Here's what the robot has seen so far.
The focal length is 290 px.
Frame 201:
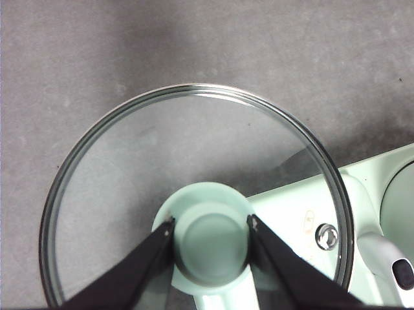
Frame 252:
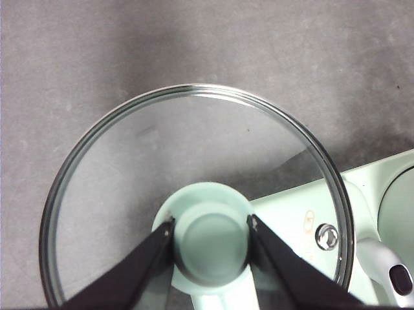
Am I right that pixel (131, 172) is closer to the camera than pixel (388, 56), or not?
yes
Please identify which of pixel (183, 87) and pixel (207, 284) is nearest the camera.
Pixel (207, 284) is nearer the lens.
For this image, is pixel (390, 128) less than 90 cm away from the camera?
yes
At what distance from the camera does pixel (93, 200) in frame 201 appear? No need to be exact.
The depth is 34 cm.
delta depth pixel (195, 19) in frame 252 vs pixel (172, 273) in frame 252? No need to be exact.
28 cm farther.
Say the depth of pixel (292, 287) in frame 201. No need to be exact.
Roughly 7 cm from the viewpoint.
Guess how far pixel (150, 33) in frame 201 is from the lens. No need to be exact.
Roughly 38 cm.
